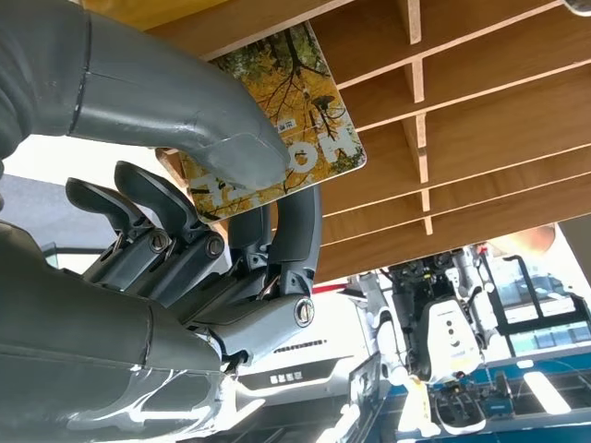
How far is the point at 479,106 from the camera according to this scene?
206 millimetres

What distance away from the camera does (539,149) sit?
0.638 feet

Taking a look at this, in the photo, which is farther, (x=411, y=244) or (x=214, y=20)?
(x=411, y=244)

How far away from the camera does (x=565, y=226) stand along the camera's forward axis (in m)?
0.288

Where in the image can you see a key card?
(294, 111)

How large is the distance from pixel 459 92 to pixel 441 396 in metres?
2.172

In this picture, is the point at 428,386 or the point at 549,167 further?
the point at 428,386

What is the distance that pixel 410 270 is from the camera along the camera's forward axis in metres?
2.074

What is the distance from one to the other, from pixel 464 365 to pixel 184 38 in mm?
2085

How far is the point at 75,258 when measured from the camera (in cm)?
324.8

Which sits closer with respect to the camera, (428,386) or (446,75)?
(446,75)

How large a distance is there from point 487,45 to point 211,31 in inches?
4.34

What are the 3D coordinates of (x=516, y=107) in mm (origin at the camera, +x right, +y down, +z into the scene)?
(109, -56, 201)

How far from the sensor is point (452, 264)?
217.1cm

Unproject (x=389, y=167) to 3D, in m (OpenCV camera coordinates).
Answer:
(0.049, -0.028, 0.212)

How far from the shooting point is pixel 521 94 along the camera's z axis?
0.664 ft

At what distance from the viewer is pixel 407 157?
8.29 inches

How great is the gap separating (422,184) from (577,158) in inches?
3.36
